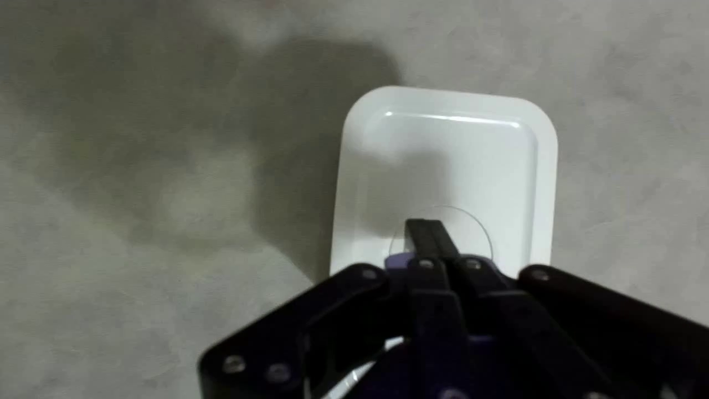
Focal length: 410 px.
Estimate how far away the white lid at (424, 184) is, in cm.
19.8
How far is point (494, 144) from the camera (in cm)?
19.5
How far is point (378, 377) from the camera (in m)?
0.085
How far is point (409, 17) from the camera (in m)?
0.353
